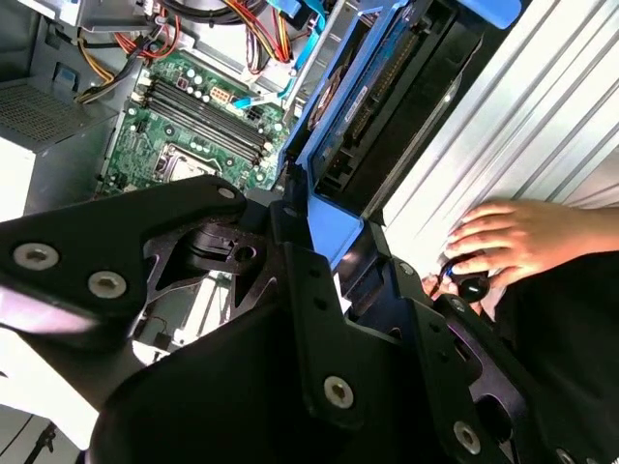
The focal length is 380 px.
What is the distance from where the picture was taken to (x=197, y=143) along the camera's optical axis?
1.426 ft

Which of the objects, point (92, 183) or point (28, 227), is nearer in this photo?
point (28, 227)

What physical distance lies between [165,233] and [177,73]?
14.55 inches

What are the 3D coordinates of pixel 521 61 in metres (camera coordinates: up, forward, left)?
(0.181, 0.407, -0.230)

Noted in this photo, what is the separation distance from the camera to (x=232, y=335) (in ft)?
0.241

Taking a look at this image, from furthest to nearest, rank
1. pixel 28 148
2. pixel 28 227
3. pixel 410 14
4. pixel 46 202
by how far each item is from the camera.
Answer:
pixel 46 202 → pixel 28 148 → pixel 410 14 → pixel 28 227

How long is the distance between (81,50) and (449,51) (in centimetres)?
35.2

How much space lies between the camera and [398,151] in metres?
0.136

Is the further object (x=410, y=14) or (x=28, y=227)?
(x=410, y=14)

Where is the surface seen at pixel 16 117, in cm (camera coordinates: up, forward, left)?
(9.6, 32.2, 24.8)

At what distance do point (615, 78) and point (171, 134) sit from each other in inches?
19.38

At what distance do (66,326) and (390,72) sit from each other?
116 mm

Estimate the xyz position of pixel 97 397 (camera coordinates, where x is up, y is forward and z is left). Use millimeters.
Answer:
(-26, 60, 33)

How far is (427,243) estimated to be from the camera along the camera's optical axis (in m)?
0.516

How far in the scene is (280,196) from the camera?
12.8 centimetres

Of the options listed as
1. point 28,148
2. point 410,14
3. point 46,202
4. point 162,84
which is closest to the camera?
point 410,14

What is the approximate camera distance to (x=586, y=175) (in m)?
0.465

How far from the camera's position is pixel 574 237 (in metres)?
0.448

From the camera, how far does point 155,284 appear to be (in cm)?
9.4

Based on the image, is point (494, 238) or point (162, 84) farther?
point (494, 238)

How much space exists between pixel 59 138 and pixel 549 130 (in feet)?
1.677

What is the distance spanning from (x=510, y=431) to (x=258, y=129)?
0.378 m

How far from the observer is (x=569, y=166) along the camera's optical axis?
18.11 inches
